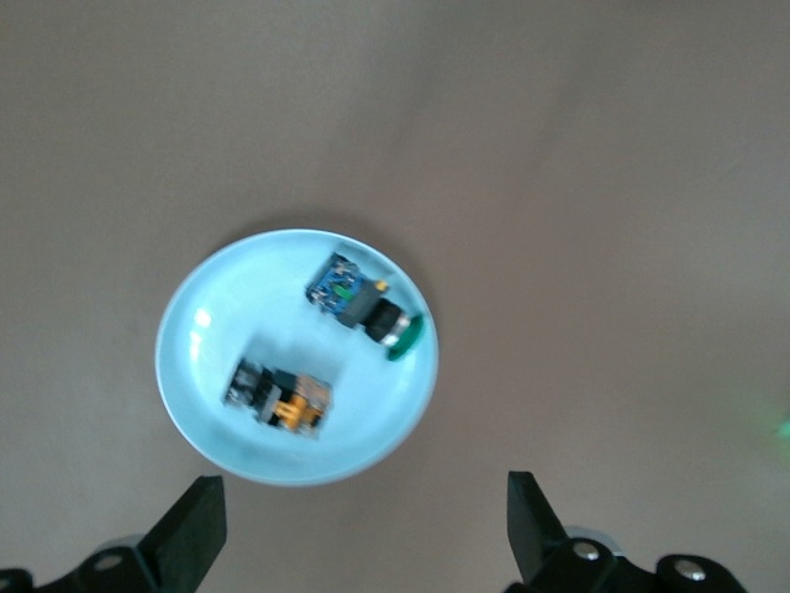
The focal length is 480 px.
Depth to the light blue plate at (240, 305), please. Give it in centimeters.
32.0 cm
Tell me which way, left or right, the TCP should go for the light blue plate.
Left
Does the hand have to go higher or lower in its camera image to point at the light blue plate?
Up
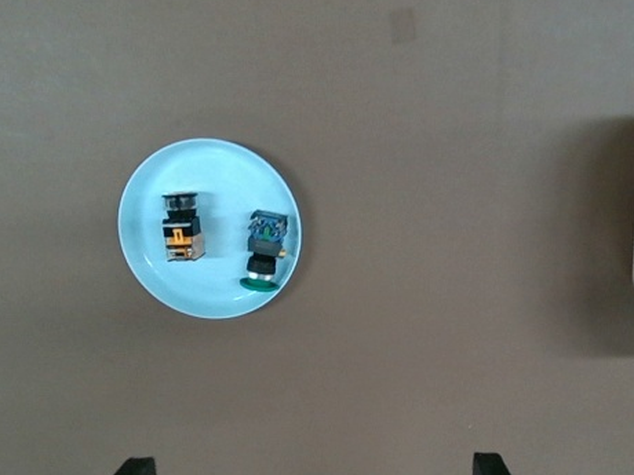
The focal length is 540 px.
Depth to the light blue plate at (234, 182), please. Give it in centimeters.
53.9 cm
Tell me which way, left or right, the TCP should go for the light blue plate.
Left
Does the hand have to go higher or lower in its camera image to point at the light blue plate?
Up
